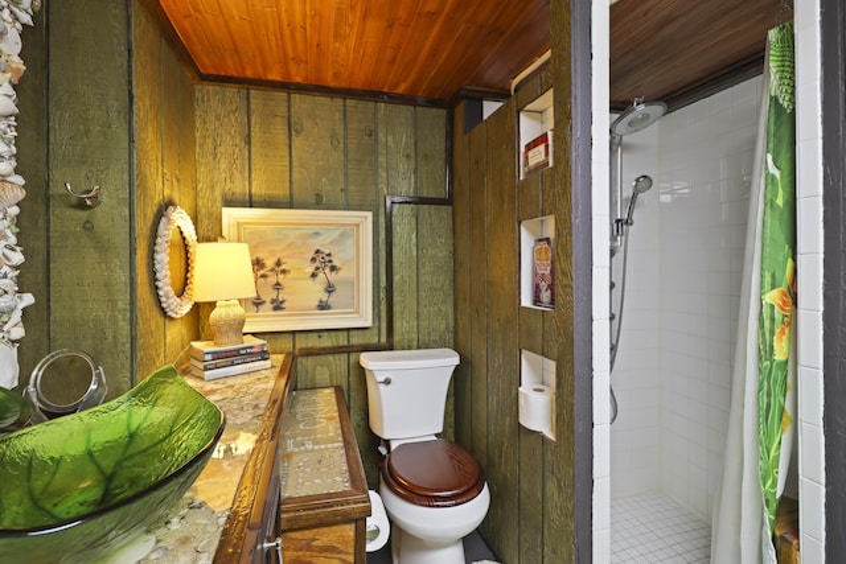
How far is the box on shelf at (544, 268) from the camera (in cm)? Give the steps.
Opposite edges: (542, 237), (543, 308)
True size ≈ 26.5 cm
Size in pixels = √((543 − 542)² + (308 − 237)²) = 71 px
Focal length ≈ 410 px
Distance from the camera = focal length × true size / size in pixels = 410 × 26.5 / 71 = 153.0 cm
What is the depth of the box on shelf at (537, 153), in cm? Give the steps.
Opposite edges: (550, 130), (523, 176)
True size ≈ 19.4 cm
Size in pixels = √((550 − 523)² + (176 − 130)²) = 53 px
Distance from the camera = focal length × true size / size in pixels = 410 × 19.4 / 53 = 150.1 cm
